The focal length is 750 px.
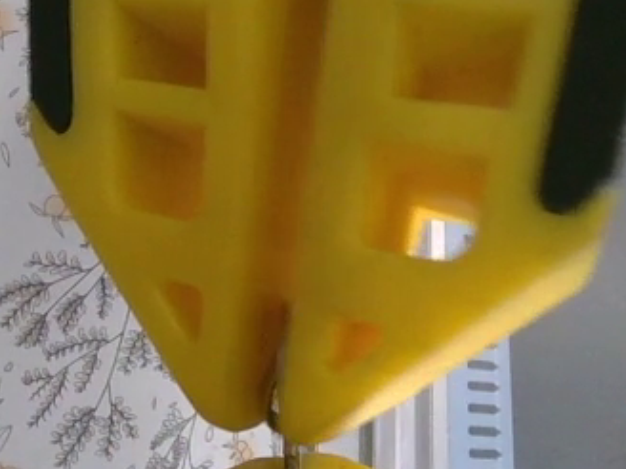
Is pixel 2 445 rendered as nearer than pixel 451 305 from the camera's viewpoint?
No

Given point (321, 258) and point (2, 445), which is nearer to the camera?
point (321, 258)

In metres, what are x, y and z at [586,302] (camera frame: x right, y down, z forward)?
(0.154, 0.038, 0.427)

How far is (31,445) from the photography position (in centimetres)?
28.5

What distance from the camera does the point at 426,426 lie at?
363mm

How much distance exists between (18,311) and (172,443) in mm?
83

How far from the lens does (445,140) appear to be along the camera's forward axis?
61mm

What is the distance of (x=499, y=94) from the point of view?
0.068m

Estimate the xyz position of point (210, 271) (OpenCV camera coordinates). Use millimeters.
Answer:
(-10, 4, 72)

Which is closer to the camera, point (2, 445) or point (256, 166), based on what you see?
point (256, 166)

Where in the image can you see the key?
[294,443]

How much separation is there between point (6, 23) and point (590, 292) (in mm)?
337

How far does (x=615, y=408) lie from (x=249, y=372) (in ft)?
1.290

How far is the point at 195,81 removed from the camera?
80mm

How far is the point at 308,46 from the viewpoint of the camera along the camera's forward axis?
76 millimetres

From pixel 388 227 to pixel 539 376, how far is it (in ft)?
1.160

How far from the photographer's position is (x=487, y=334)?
0.225 feet

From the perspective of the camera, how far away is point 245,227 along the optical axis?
7.0cm
